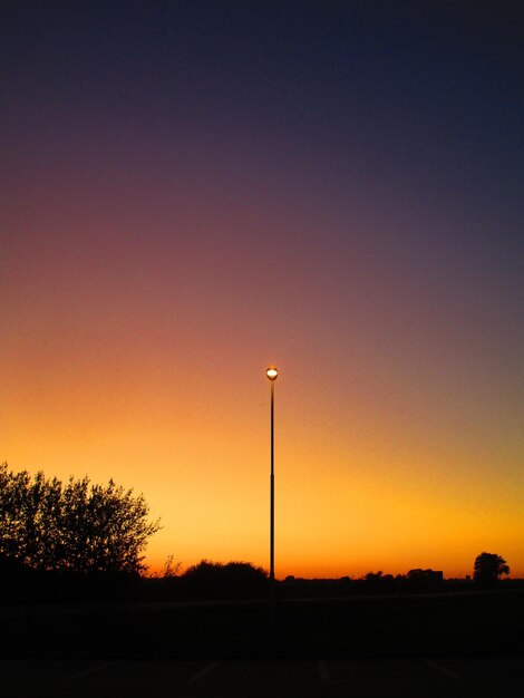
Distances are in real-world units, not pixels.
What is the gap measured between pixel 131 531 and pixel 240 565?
17000 mm

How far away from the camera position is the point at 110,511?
4562cm

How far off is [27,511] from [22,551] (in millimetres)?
2928

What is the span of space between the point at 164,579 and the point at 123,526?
16.1 feet

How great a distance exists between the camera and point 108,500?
46062 millimetres

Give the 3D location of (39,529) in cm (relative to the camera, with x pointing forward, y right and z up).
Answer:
(4512, -1538, -1245)

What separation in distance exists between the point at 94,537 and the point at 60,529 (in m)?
2.46

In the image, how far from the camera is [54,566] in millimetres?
43625

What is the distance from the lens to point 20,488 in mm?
46344

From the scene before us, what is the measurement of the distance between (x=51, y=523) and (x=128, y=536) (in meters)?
5.50

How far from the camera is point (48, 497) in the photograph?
46.3 meters

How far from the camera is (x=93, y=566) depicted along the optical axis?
43.6 m

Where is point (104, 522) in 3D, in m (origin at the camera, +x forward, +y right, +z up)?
(45.38, -10.97, -12.05)

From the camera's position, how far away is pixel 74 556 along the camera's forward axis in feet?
144

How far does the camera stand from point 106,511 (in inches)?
1795

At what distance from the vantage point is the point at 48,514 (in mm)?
45781

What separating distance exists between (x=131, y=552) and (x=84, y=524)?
382 cm

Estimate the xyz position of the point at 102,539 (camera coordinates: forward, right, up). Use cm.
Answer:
(4488, -1100, -1307)
